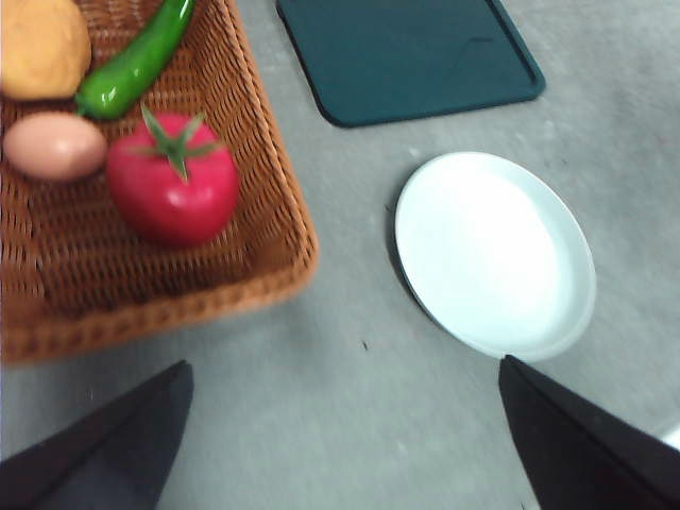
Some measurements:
Operator: If this photo were flipped left to right, would the pale pink egg-shaped fruit near (53, 145) appear to the left or right of the tomato near (171, 191)?
Robot: Right.
Operator: If the pale pink egg-shaped fruit near (53, 145) were shoved straight away from the tomato near (171, 191), which way would it slide in the camera's view, right or left?
Robot: Left.
